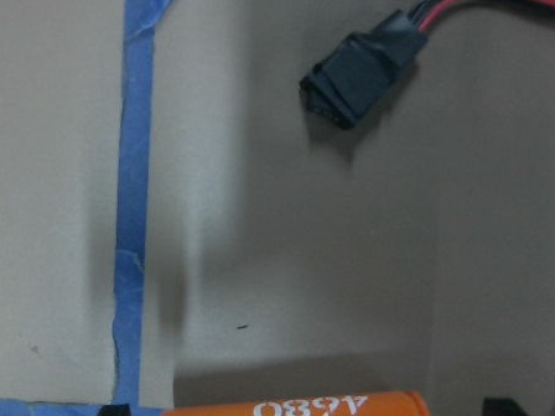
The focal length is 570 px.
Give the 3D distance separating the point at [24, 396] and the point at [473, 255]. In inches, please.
6.3 in
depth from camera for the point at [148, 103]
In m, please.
0.183 m
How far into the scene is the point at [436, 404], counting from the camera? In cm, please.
19.8 cm
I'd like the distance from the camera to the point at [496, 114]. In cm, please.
18.6 cm
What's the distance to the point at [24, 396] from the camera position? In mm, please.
195 mm
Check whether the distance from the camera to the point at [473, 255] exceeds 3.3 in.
Yep
